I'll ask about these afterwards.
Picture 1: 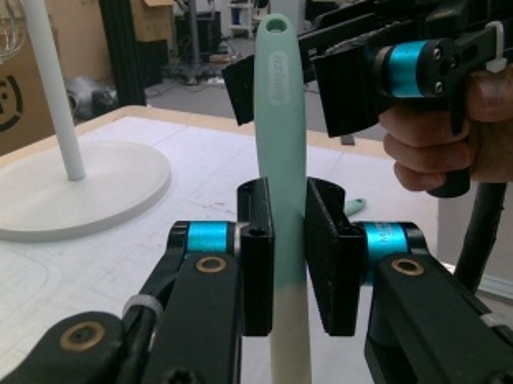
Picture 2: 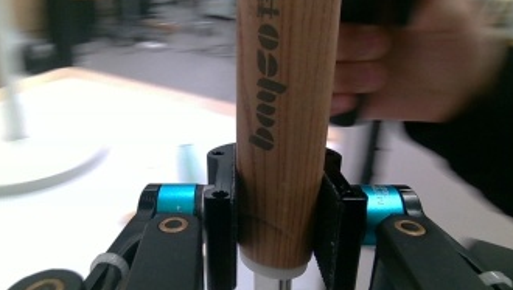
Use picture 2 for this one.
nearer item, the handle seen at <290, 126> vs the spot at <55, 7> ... handle seen at <290, 126>
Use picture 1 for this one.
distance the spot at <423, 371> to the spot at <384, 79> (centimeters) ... 9
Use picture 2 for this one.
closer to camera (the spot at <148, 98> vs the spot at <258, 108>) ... spot at <258, 108>
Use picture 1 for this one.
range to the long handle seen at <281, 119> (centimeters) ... 10
